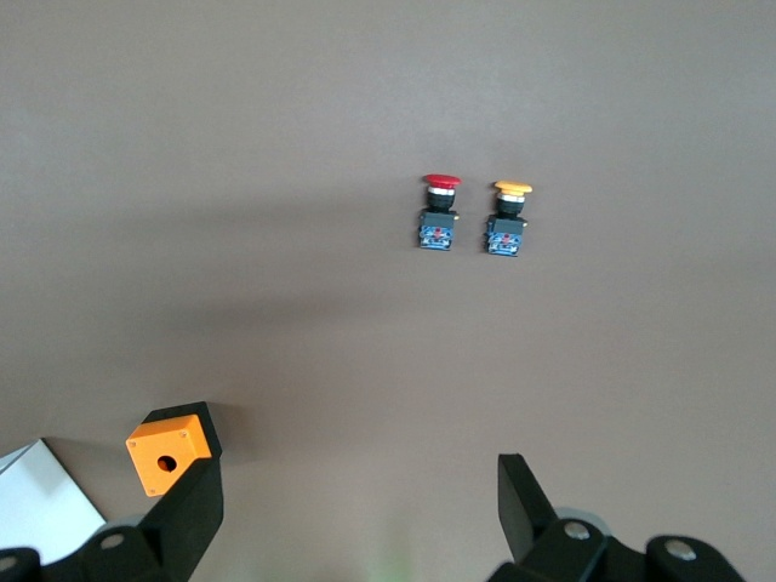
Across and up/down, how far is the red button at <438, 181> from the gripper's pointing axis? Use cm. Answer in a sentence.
Go 6.3 cm right and 13.7 cm up.
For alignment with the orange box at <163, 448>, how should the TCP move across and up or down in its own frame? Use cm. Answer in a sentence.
Move 24.1 cm left and 15.5 cm down.
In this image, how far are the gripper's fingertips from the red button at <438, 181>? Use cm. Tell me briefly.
About 37.2 cm straight-line.
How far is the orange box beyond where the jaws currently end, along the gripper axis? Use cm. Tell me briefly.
Roughly 34.5 cm ahead of the tips.
